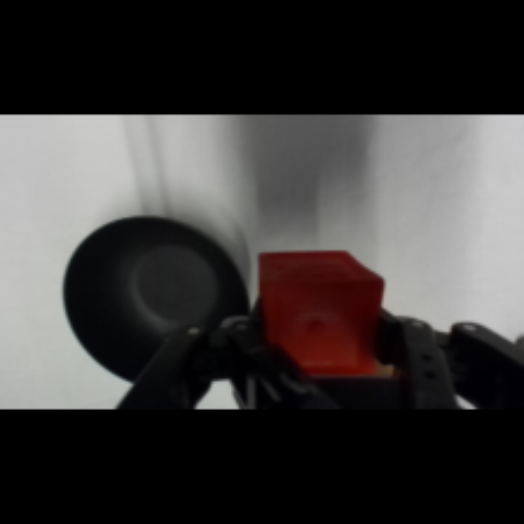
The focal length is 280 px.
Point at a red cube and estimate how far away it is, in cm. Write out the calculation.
Position in the image: (319, 312)
Edge pixels: (263, 313), (377, 313)
Size in pixels = 377 - 263 = 114 px
Physical size ≈ 5.2 cm
Depth = focal length * physical size / size in pixels = 280 * 5.2 / 114 = 12.8 cm
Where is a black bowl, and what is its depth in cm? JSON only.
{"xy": [153, 293], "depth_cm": 32.1}
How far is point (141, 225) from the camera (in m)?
0.256
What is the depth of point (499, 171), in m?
0.269
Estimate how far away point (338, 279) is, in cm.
12.5
